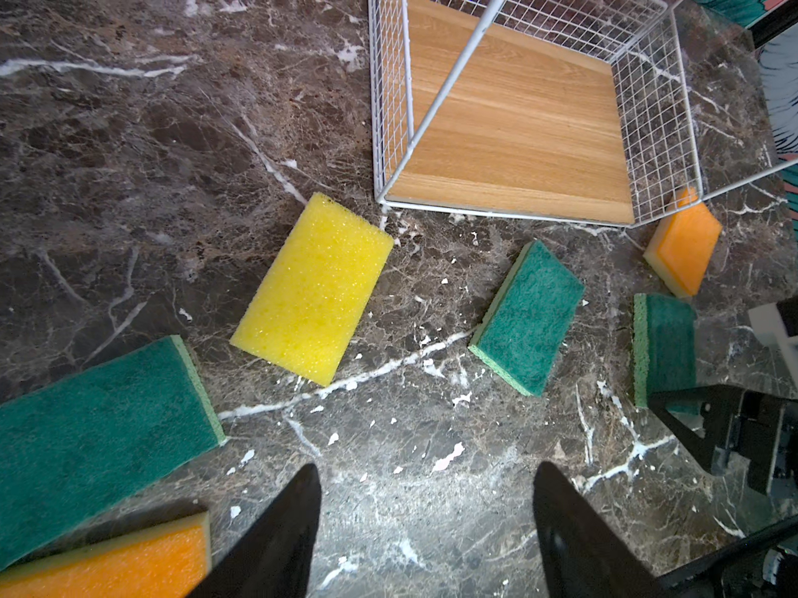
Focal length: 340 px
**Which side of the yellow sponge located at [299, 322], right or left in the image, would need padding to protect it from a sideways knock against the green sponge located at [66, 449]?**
Left.

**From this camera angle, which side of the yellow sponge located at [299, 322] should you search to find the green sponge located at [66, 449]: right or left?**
Left.

